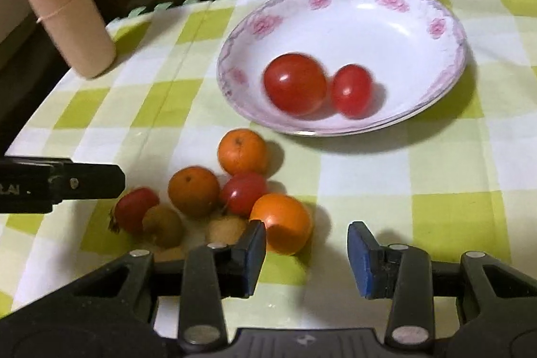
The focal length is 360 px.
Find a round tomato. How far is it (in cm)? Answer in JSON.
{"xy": [295, 82], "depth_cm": 22.1}
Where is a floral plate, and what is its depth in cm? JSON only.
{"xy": [388, 28], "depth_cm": 28.6}
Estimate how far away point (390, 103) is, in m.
0.24
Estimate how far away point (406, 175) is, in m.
0.21
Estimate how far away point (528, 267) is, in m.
0.16
